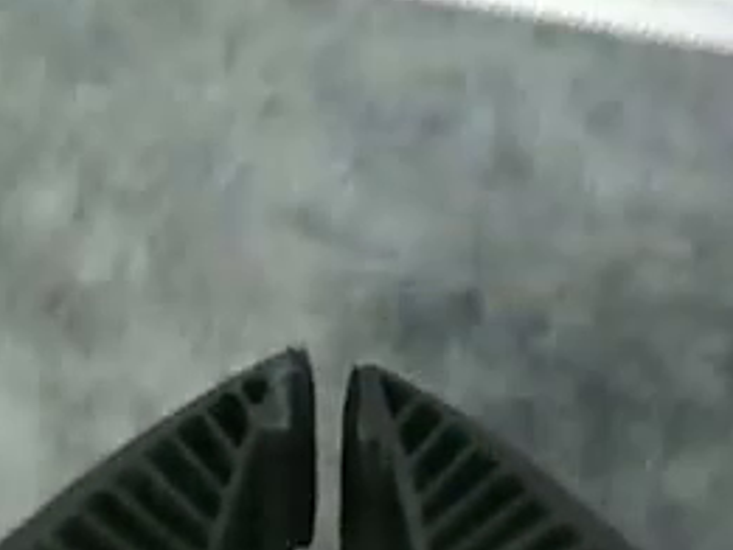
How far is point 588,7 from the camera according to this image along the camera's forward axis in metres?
0.152

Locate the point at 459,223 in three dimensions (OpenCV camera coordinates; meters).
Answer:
(0.011, -0.006, 0.154)

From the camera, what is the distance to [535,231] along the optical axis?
0.153 metres

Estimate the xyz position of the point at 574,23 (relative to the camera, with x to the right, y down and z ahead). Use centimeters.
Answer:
(2.6, -3.1, 15.4)

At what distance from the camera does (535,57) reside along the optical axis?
0.154m

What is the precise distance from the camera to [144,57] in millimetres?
158

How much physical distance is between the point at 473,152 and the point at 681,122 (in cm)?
2.6

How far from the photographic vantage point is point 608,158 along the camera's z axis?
0.153 metres

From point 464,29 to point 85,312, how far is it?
0.058 metres

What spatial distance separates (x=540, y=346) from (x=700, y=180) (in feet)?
0.092

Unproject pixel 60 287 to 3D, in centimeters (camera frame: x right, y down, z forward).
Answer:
(-3.7, 0.1, 15.6)

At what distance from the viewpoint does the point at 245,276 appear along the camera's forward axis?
0.154 metres

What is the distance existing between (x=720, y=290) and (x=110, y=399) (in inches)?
2.92

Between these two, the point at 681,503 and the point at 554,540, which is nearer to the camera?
the point at 554,540

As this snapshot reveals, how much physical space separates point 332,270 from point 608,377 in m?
0.035

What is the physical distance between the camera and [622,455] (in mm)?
150

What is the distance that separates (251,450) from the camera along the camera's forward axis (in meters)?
0.121

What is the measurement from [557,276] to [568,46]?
0.029 metres

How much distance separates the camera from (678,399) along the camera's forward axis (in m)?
0.150

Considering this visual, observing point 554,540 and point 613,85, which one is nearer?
point 554,540
